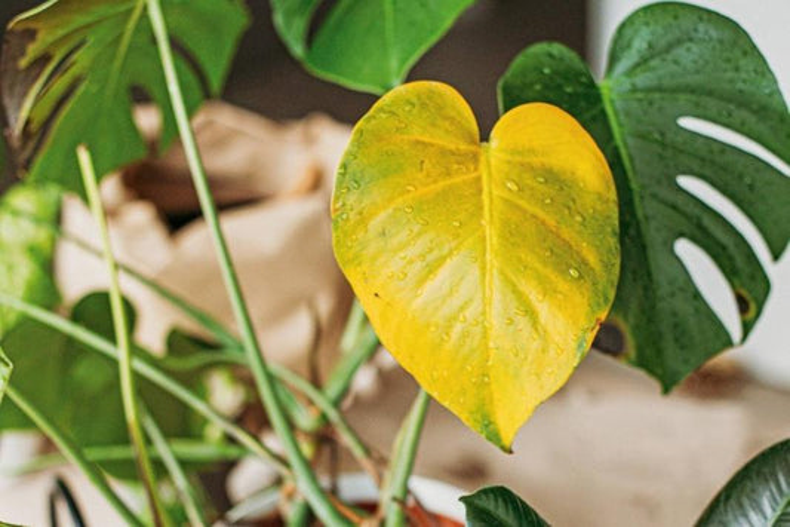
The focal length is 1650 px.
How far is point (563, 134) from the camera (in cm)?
83.7
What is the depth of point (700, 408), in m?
1.479
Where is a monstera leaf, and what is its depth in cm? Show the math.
Position in the image: (478, 248)
Edges: (418, 82), (534, 408)
Size in pixels = √((534 - 418)² + (408 - 82)²) = 346 px
True size ≈ 17.1 cm
Distance = focal length · true size / size in pixels = 1650 · 17.1 / 346 = 81.5 cm
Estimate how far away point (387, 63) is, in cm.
92.3
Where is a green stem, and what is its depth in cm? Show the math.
Position in the image: (126, 455)
Edges: (11, 472), (245, 449)
Size in pixels = √((245 - 11)² + (472 - 449)²) = 235 px
True size ≈ 16.9 cm
Distance = focal length · true size / size in pixels = 1650 · 16.9 / 235 = 118.7 cm
